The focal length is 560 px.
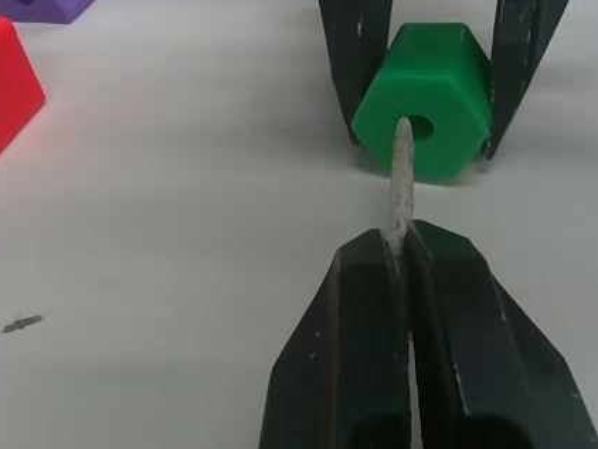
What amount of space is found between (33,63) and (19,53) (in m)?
0.035

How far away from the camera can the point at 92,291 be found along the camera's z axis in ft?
0.413

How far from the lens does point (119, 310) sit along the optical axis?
4.79 inches

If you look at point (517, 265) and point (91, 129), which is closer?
point (517, 265)

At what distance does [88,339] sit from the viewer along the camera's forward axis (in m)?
0.118

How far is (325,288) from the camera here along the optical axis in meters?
0.080

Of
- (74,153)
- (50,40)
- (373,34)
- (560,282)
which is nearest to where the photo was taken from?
(560,282)

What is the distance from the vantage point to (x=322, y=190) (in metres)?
0.139

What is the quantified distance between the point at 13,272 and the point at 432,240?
3.82 inches

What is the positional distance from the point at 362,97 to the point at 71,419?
0.093 metres

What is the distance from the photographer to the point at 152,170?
0.151m

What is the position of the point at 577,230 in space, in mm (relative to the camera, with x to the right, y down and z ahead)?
(64, 1, 124)

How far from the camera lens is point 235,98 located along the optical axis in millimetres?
169

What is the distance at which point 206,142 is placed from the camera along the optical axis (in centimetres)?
15.6

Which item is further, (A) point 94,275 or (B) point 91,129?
(B) point 91,129

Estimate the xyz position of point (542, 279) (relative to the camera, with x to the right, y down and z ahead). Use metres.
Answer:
(0.052, 0.012, 0.116)
